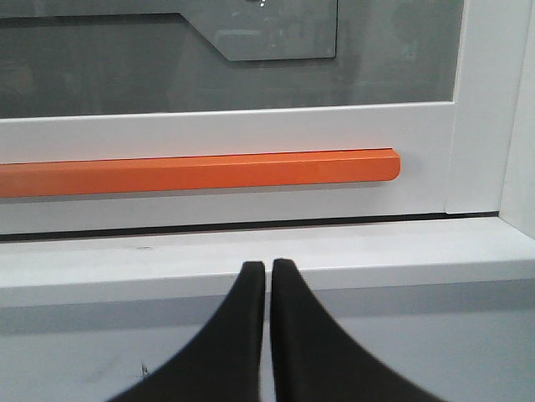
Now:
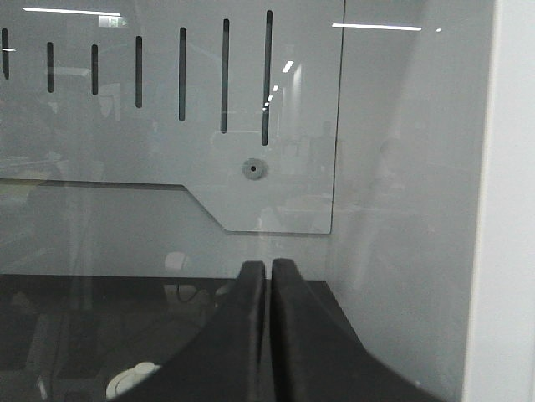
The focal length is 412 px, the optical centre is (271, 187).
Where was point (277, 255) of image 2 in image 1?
[280, 86]
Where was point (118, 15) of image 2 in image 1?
out of view
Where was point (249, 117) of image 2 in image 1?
out of view
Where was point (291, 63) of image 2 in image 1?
out of view
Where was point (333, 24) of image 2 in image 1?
out of view
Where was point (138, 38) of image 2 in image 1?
out of view
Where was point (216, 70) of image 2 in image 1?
out of view
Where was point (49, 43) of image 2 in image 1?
out of view
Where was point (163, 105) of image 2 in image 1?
out of view
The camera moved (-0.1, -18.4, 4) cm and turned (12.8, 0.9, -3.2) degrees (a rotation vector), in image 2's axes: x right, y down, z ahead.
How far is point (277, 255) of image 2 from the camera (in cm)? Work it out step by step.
Match in image 1: (280, 86)
Lens distortion: small
Without the rotation = (280, 86) rotated by (-12.8, -0.9, 3.2) degrees = (276, 180)
Shift in y = 180 − 255 = -75 px
Pixels from centre = 180 − 187 = -7 px
Depth = (focal length × move down − pixels from centre × move ahead) / shift = (412 × (-18.4) − (-7) × 4) / (-75) = (-7580.8 − (-28)) / (-75) = -7552.8 / (-75) = 100.7 cm
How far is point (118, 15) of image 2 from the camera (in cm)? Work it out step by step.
Match in image 1: out of view, so can't triangulate
Depth by eye ≈ 90.5 cm
